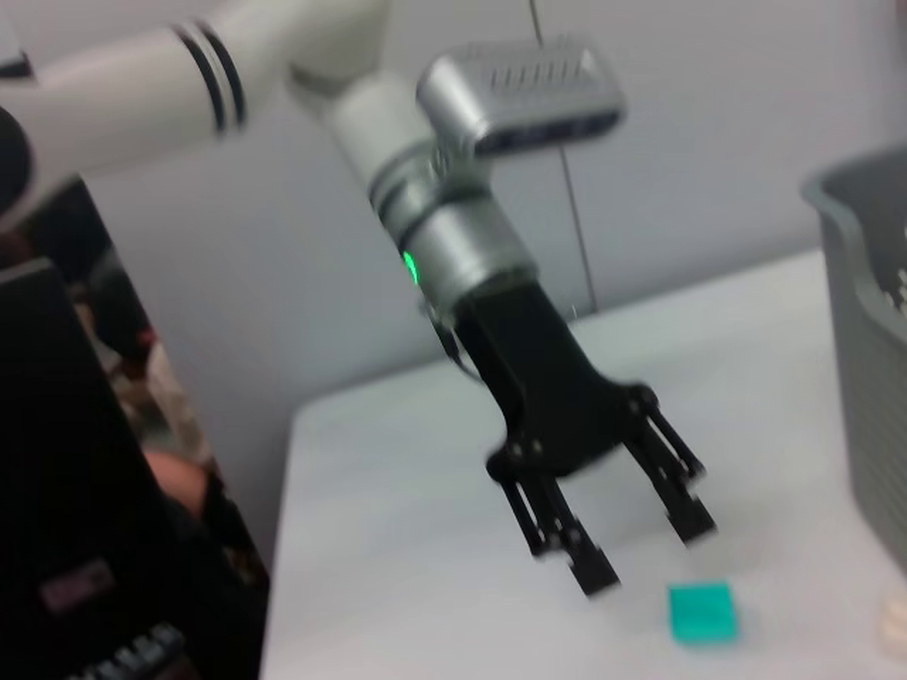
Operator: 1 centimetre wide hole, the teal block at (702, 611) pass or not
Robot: no
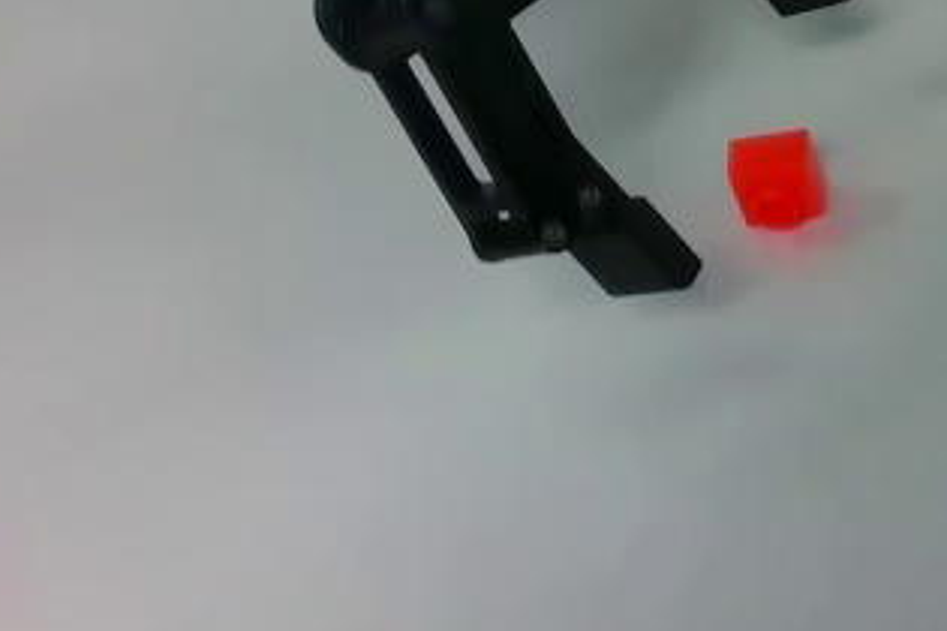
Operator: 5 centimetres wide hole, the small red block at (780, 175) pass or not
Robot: yes
